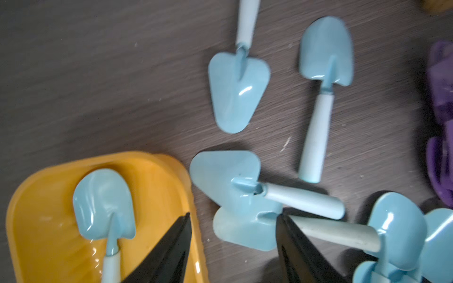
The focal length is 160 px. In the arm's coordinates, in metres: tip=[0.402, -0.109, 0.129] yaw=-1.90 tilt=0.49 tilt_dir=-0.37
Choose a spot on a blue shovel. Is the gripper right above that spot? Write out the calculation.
Blue shovel: at (101, 198)
Spot straight below the gripper: (229, 184)
Error right in the image ≈ -0.141 m
Error up in the image ≈ -0.012 m
Image right, in the arm's axes = (cos(yaw), sin(yaw)) = (cos(-1.90), sin(-1.90)) = (-0.323, -0.946)
Image up, in the arm's axes = (-sin(yaw), cos(yaw)) = (0.946, -0.323)
Move = error right × image right + error up × image up = -0.141 × (-0.323, -0.946) + (-0.012) × (0.946, -0.323) = (0.034, 0.137) m
Target = tip + move = (0.402, -0.109) + (0.034, 0.137) = (0.436, 0.028) m
Distance to move = √(0.034² + 0.137²) = 0.141 m
Lined up (within 0.02 m)? 0.141 ≥ 0.02, so no
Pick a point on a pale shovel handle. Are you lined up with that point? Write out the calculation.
Pale shovel handle: at (357, 236)
Spot straight below the gripper: (229, 184)
Error right in the image ≈ 0.148 m
Error up in the image ≈ -0.057 m
Image right, in the arm's axes = (cos(yaw), sin(yaw)) = (cos(-1.90), sin(-1.90)) = (-0.323, -0.946)
Image up, in the arm's axes = (-sin(yaw), cos(yaw)) = (0.946, -0.323)
Move = error right × image right + error up × image up = 0.148 × (-0.323, -0.946) + (-0.057) × (0.946, -0.323) = (-0.102, -0.122) m
Target = tip + move = (0.402, -0.109) + (-0.102, -0.122) = (0.300, -0.231) m
Distance to move = √((-0.102)² + (-0.122)²) = 0.159 m
Lined up (within 0.02 m)? 0.159 ≥ 0.02, so no
